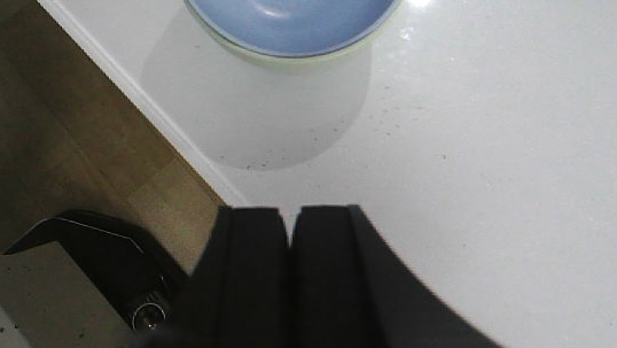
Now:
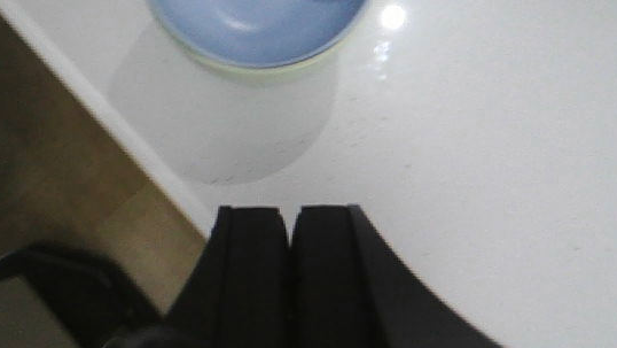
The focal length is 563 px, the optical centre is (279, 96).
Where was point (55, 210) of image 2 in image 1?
[88, 180]
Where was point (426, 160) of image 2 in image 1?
[459, 149]
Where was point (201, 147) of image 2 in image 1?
[234, 135]
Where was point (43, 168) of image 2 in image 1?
[75, 138]
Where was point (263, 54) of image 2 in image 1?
[295, 43]
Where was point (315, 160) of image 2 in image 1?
[347, 148]
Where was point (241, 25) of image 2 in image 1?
[273, 13]
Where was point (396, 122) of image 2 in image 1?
[429, 110]
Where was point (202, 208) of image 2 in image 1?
[236, 192]
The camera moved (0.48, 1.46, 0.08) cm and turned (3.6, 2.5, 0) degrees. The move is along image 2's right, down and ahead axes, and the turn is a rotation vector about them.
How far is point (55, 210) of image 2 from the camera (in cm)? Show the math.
Same point in image 1: (88, 180)
Lens distortion: small
Corrected for the turn = (88, 180) rotated by (-3.6, -2.5, 0) degrees = (58, 218)
Shift in y = 218 - 210 = 8 px, too small to triangulate
Depth by eye ≈ 103.8 cm
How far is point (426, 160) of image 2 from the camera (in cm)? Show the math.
Same point in image 1: (459, 149)
Lens distortion: small
Corrected for the turn = (459, 149) rotated by (-3.6, -2.5, 0) degrees = (434, 184)
Shift in y = 184 - 160 = 24 px
Pixels from centre = 184 - 96 = 88 px
Depth = (focal length × move down - pixels from centre × move ahead) / shift = (563 × 1.46 - 88 × 0.08) / 24 = (821.98 - 7.04) / 24 = 814.94 / 24 = 34.0 cm
